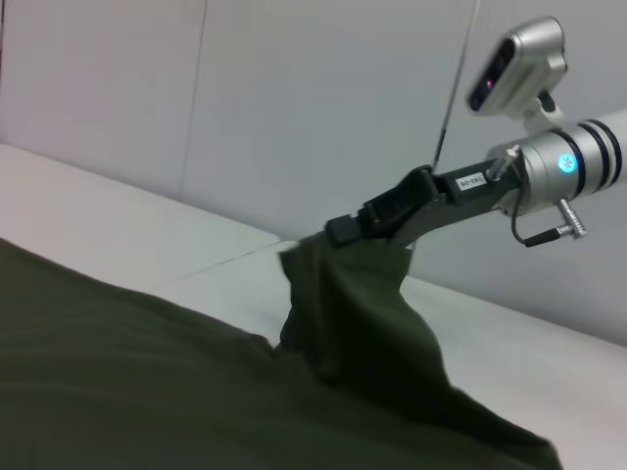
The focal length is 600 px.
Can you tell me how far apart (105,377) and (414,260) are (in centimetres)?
50.2

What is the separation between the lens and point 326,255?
18.20 inches

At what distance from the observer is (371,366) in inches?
17.44

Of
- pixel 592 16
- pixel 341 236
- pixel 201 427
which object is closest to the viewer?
pixel 201 427

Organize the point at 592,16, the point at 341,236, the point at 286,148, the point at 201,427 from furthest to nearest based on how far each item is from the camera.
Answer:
the point at 286,148, the point at 592,16, the point at 341,236, the point at 201,427

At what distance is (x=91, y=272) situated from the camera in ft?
1.988

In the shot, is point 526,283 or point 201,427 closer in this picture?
point 201,427

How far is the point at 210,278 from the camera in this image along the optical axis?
2.163 feet

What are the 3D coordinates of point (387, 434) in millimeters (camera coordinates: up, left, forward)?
(-132, -54, 404)

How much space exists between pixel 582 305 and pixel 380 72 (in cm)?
39.3

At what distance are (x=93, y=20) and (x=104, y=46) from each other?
0.144ft

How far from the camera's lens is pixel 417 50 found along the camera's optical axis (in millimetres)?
772

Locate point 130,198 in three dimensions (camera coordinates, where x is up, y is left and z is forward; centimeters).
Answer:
(6.2, 26.7, 90.7)

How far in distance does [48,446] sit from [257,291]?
1.072 feet

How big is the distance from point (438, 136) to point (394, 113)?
6.7 centimetres

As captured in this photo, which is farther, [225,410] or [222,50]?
[222,50]

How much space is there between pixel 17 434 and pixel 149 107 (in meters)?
0.683

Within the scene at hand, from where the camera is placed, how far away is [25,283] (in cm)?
54.4

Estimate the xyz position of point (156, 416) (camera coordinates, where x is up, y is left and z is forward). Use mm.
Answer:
(-114, 97, 384)

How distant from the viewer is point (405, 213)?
0.454m

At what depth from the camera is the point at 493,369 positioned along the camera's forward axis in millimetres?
579

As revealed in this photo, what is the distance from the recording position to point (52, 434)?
0.353 metres

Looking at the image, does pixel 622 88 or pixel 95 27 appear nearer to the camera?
pixel 622 88
